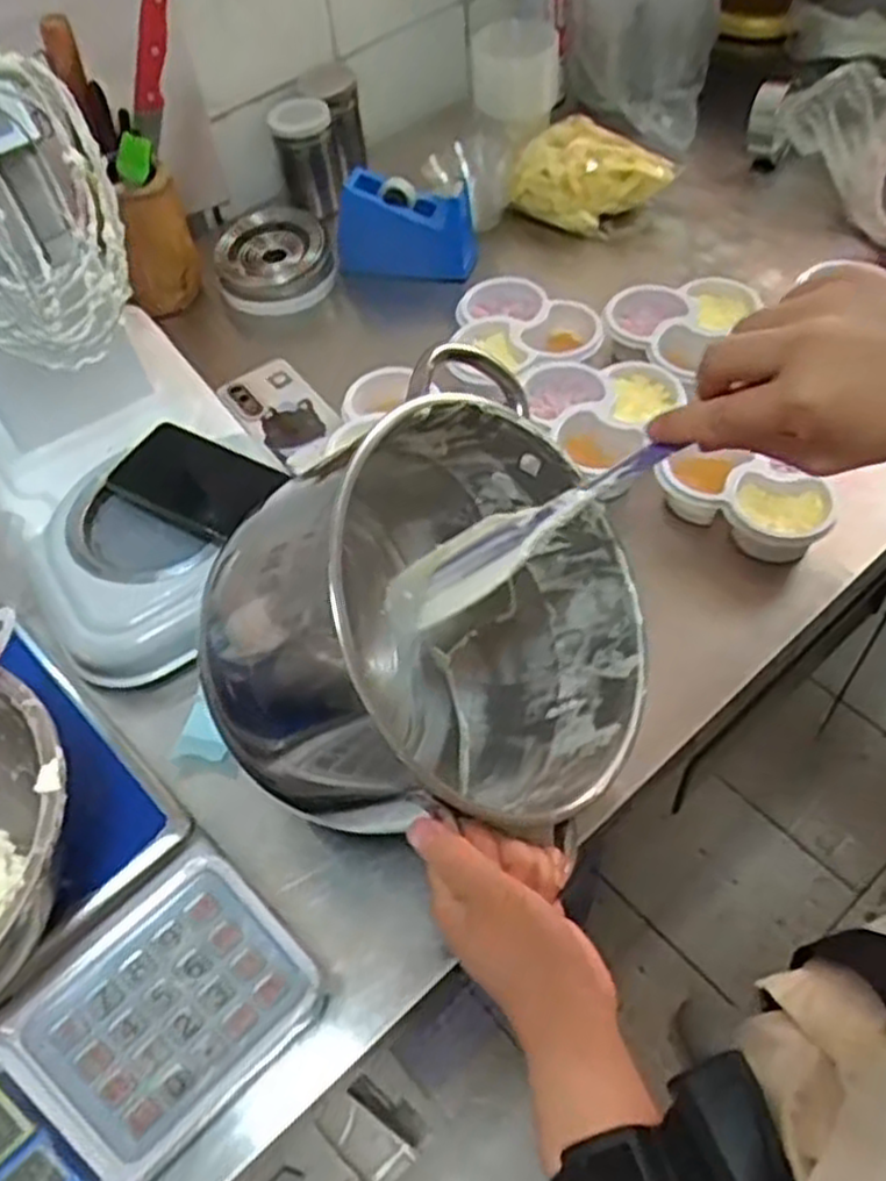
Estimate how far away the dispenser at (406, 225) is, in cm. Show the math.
Edge pixels: (336, 236), (477, 236)
Physical size ≈ 14.6 cm
Apparent size = 477 − 336 = 141 px
Focal length ≈ 900 px
Depth = focal length × physical size / apparent size = 900 × 14.6 / 141 = 93.2 cm
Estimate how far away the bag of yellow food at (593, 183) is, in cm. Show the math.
Edge pixels: (527, 144), (645, 205)
Physical size ≈ 14.5 cm
Apparent size = √((645 − 527)² + (205 − 144)²) = 133 px
Depth = focal length × physical size / apparent size = 900 × 14.5 / 133 = 98.1 cm
